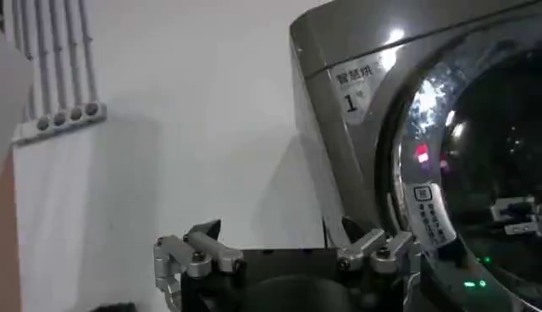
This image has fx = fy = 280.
(1) Find out if the point at <120, 31> is farther than 1 meter from the camera
Yes or no?
Solution: yes
(2) Find out if the point at <300, 197> is farther than 0.86 meters from the camera
Yes or no?
Solution: yes
(3) Find out if the point at <49, 22> is farther than 0.7 meters from the camera
Yes or no?
Solution: yes
(4) Find out if the point at <235, 169> is farther than 3 meters from the camera
Yes or no?
Solution: no
(5) Find out if the point at <30, 126> is farther than 2 meters from the camera
Yes or no?
Solution: no
(6) Find out if the point at <109, 69> is farther than 3 meters from the camera
Yes or no?
Solution: no
(7) Give an estimate of the distance between the point at <120, 31> and the point at <109, 69>.
Solution: about 0.23 meters
